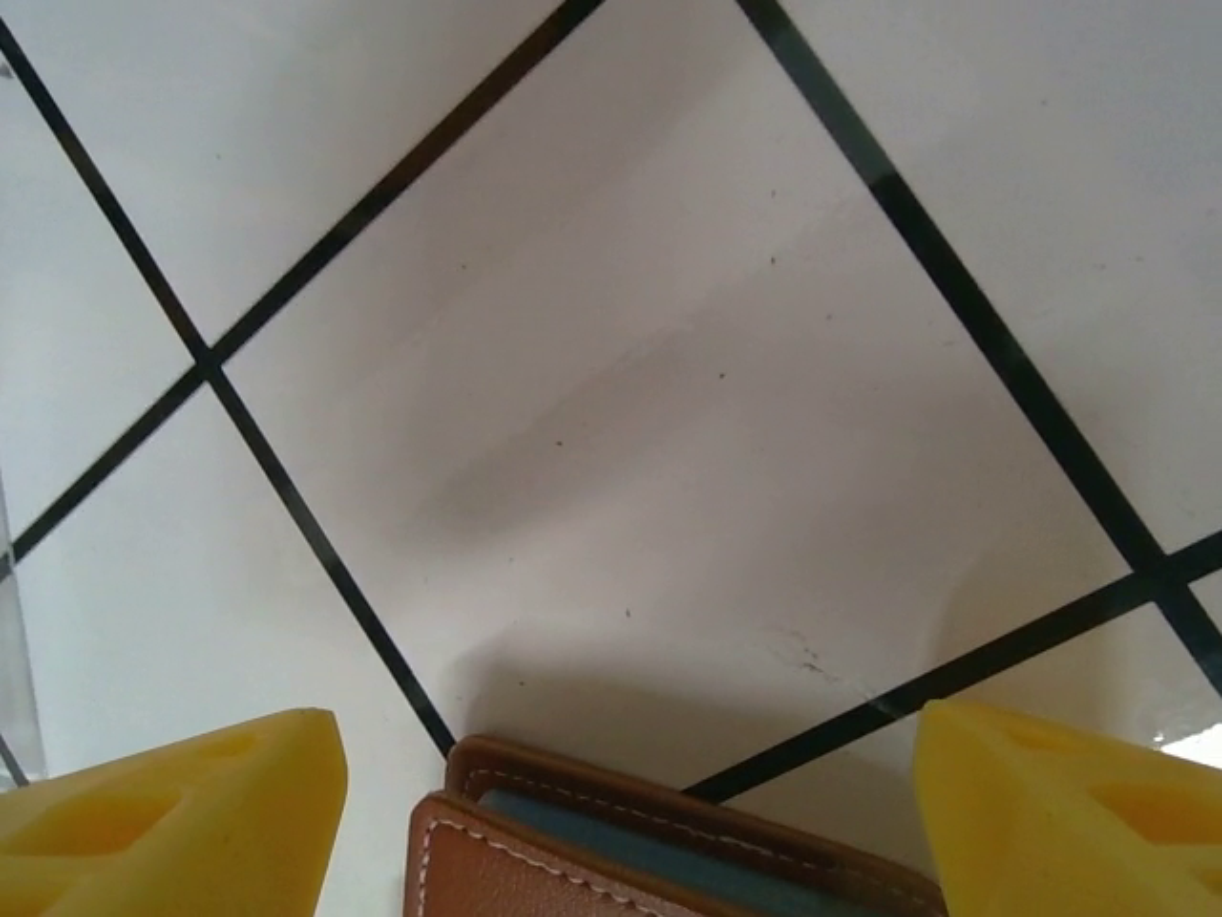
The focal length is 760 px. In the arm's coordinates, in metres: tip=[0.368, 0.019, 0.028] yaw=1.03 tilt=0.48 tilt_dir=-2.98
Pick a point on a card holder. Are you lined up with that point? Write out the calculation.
Card holder: pixel (531, 831)
Spot straight below the gripper: (665, 690)
Error right in the image: about -0.014 m
Error up in the image: about -0.014 m
Image right, in the arm's axes = (cos(yaw), sin(yaw)) = (cos(1.03), sin(1.03)) = (0.515, 0.857)
Image up, in the arm's axes = (-sin(yaw), cos(yaw)) = (-0.857, 0.515)
Move = error right * image right + error up * image up = -0.014 * (0.515, 0.857) + (-0.014) * (-0.857, 0.515) = (0.005, -0.019) m
New position = tip + move = (0.368, 0.019) + (0.005, -0.019) = (0.373, 0.000) m
Distance to move = sqrt(0.005^2 + (-0.019)^2) = 0.01965 m
Lined up (within 0.02 m)? 0.01965 < 0.02, so yes
